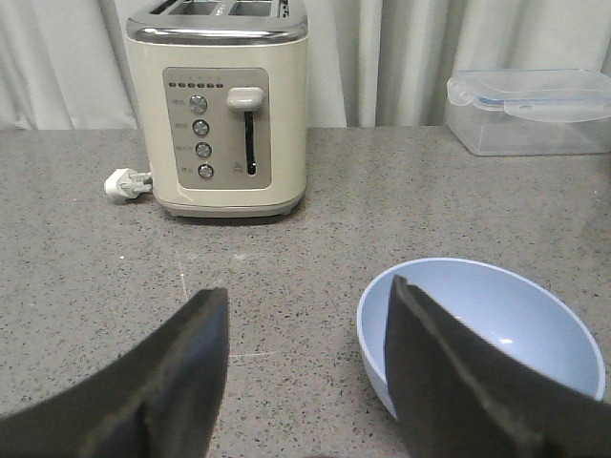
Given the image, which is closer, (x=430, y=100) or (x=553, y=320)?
(x=553, y=320)

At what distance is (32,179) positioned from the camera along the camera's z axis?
53.0 centimetres

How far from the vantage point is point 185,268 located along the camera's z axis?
15.73 inches

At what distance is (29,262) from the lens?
405 millimetres

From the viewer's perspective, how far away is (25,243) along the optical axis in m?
0.429

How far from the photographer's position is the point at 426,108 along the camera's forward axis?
69.8cm

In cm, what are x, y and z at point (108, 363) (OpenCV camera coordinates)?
(-13.3, 10.4, 31.6)

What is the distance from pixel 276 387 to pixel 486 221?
0.277 metres

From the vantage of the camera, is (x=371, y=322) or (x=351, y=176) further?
(x=351, y=176)

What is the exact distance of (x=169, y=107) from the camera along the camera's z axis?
15.18 inches

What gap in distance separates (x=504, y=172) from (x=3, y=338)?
20.40 inches

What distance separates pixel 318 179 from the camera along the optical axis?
53.6cm

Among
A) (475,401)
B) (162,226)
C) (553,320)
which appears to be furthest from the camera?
(162,226)

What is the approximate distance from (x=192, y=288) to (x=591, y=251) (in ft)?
1.163

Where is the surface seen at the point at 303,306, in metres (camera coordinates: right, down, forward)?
(-0.002, 0.077, 0.363)

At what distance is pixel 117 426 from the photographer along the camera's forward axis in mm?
62

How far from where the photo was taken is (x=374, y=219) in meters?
0.466

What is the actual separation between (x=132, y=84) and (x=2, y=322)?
38.2 cm

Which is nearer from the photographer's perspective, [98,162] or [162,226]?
[162,226]

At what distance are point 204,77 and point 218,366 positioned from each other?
12.14 inches

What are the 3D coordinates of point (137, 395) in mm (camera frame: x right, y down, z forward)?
(-25, 27, 69)

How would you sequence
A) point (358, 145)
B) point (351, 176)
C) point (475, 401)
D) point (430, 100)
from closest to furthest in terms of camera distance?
point (475, 401) < point (351, 176) < point (358, 145) < point (430, 100)

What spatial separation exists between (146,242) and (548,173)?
0.454 meters
